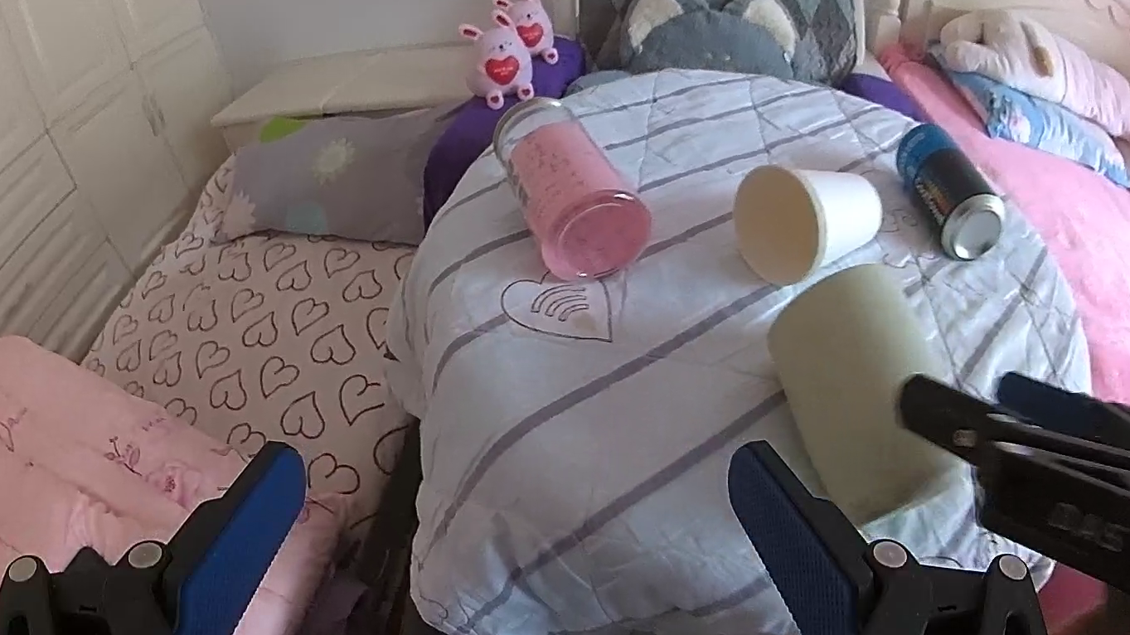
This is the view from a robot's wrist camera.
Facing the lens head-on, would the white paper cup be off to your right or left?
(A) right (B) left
B
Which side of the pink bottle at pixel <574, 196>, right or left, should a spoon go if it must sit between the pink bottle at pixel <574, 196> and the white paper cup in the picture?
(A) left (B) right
B
